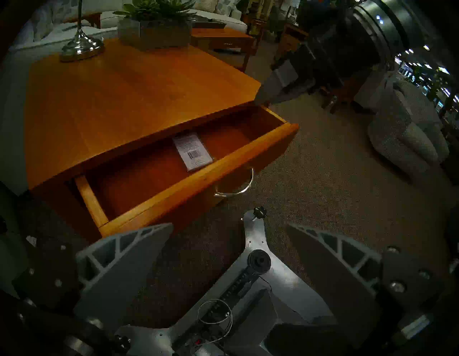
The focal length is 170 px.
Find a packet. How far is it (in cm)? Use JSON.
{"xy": [192, 154], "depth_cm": 37.2}
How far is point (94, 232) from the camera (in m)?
0.317
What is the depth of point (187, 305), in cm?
61.3
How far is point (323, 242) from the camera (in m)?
0.075
